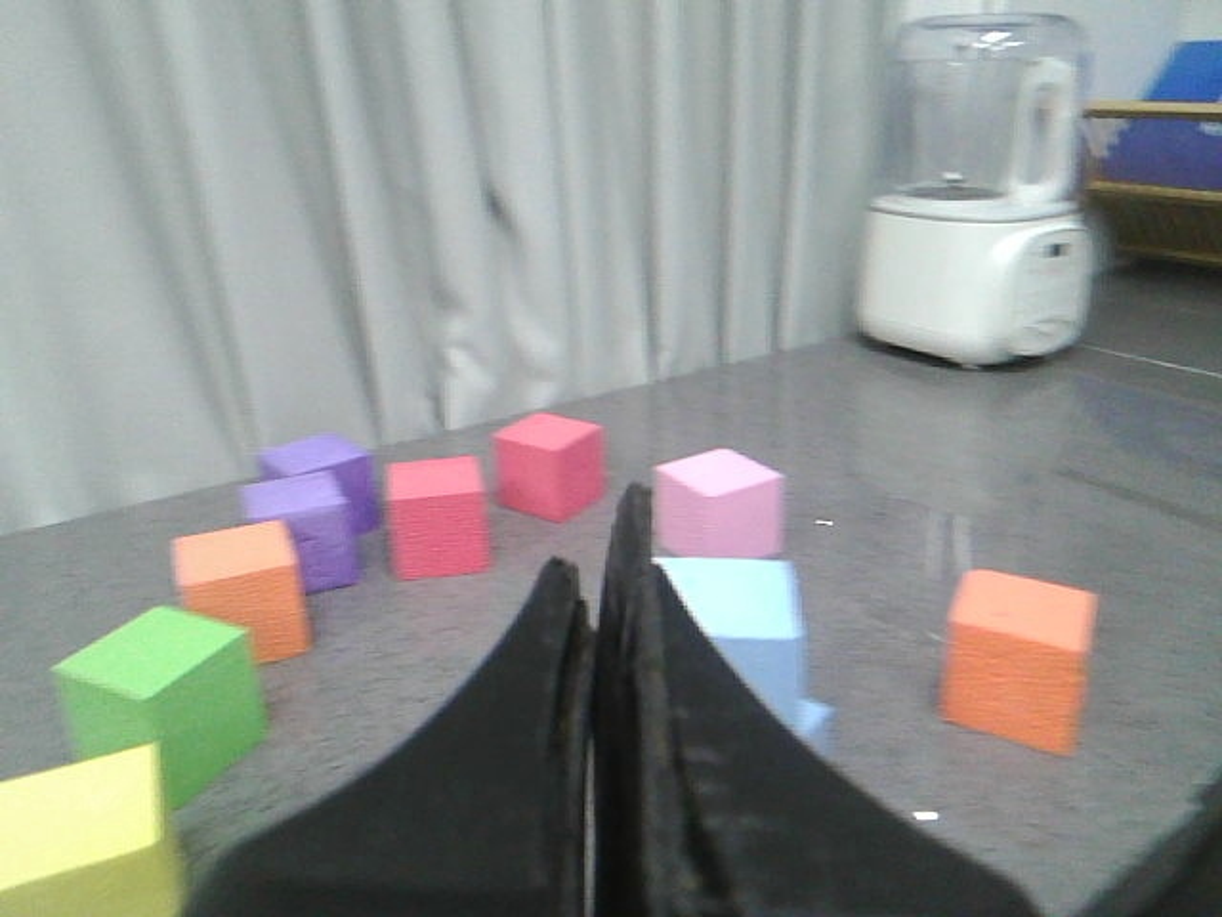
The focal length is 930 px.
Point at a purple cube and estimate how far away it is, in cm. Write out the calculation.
Position in the image: (312, 505)
Endpoints: (291, 479), (313, 591)
Size in the image = √((313 − 291)² + (591 − 479)²) = 114 px
Real size ≈ 7.6 cm
Distance from the camera = focal length × real size ÷ size in the image = 930 × 7.6 ÷ 114 = 62.0 cm
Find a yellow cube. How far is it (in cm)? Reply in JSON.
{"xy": [86, 831], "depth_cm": 34.2}
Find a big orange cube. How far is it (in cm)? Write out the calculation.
Position in the image: (1020, 631)
Endpoints: (1001, 736), (1032, 579)
Size in the image = √((1032 − 1001)² + (736 − 579)²) = 160 px
Real size ≈ 8.2 cm
Distance from the camera = focal length × real size ÷ size in the image = 930 × 8.2 ÷ 160 = 47.7 cm
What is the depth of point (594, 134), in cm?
89.3
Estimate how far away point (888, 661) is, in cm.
53.4
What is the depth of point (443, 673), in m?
0.530
